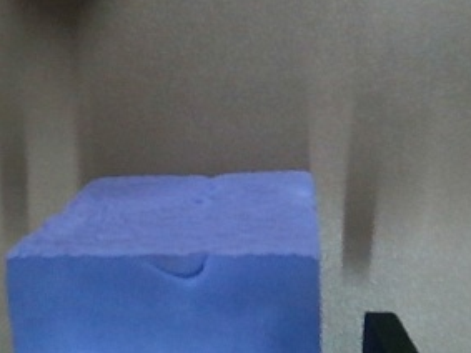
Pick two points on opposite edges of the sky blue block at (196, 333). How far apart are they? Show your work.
Physical span ≈ 5.7 cm
Endpoints: (14, 336), (319, 331)
Span in the image = sqrt((319 - 14)^2 + (336 - 331)^2) = 305 px
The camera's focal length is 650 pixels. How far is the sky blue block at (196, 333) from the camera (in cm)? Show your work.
Depth = focal length * physical span / span in the image = 650 * 5.7 / 305 = 12.1 cm
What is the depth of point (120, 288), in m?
0.119
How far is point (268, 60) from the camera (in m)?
0.168
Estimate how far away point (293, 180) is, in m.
0.163
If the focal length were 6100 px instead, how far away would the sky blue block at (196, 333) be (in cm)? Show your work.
Depth = focal length * physical span / span in the image = 6100 * 5.7 / 305 = 114.0 cm
